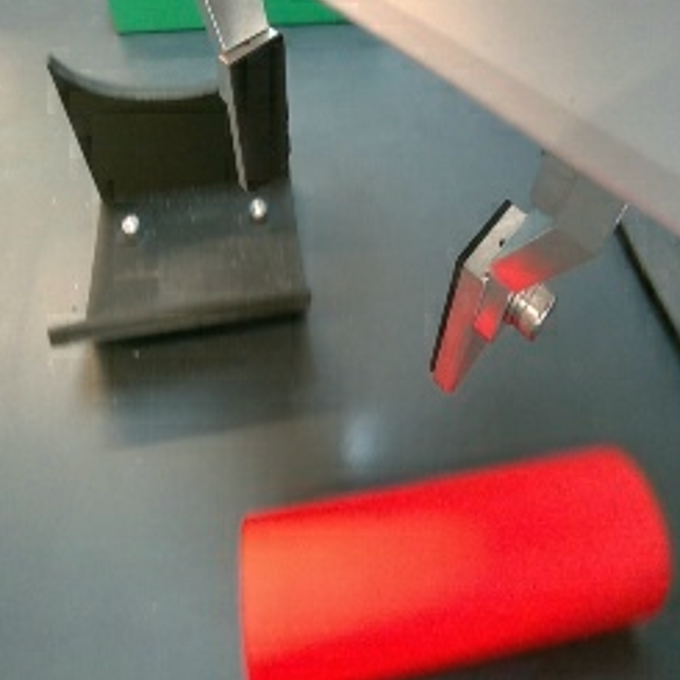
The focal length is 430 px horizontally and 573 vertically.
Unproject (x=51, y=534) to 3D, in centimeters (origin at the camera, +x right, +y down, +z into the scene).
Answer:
(-13.0, 6.6, 19.0)

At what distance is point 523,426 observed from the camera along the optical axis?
22.4 centimetres

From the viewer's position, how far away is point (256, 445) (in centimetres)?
21.3

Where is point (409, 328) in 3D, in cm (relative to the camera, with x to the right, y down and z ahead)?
(3.9, -0.5, 24.6)

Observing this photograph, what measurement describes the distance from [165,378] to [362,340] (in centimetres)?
10.6

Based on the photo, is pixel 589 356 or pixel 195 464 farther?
pixel 589 356

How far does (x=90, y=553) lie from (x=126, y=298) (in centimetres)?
10.1

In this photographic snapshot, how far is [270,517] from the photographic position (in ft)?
0.525

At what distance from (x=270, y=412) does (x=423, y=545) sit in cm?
9.8

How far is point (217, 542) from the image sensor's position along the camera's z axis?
0.193 m

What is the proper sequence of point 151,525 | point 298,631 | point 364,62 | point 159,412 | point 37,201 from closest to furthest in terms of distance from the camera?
point 298,631 < point 151,525 < point 159,412 < point 37,201 < point 364,62

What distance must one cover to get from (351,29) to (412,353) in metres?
0.247

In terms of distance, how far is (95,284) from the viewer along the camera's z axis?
0.238 metres

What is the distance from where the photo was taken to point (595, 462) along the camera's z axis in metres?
0.172

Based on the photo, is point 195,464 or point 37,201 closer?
point 195,464

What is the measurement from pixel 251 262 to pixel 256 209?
0.028 metres

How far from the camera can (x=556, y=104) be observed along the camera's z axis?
64 millimetres

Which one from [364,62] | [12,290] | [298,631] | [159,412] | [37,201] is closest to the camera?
[298,631]

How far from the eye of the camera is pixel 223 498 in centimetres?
20.1

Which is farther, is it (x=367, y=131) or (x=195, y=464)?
(x=367, y=131)

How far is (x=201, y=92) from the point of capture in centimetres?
23.4

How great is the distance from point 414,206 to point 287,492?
16.3 centimetres

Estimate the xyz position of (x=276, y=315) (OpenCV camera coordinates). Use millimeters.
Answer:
(-36, -11, 244)
